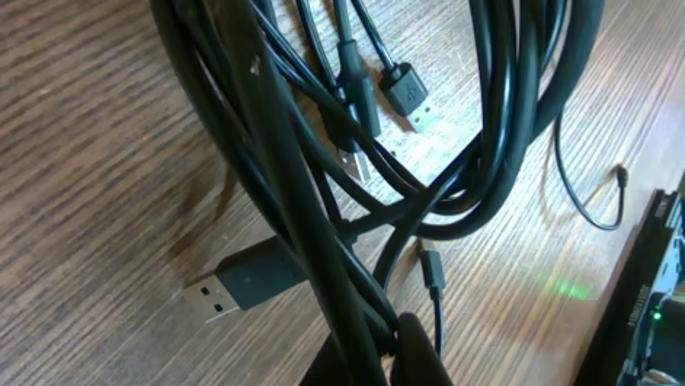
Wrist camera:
**Give me the range from the camera to the surface at 150,261. In cm, please. Number only.**
13.2

**Give the depth of the surface at 115,118 relative to the camera. In cm, please. Number only.**
12.0

**Depth order question: does the surface at 274,265 come after the surface at 543,187 going away from the camera?**
no

**Distance of the surface at 197,319 relative to the surface at 274,265, in cm? Number only.**
2.9

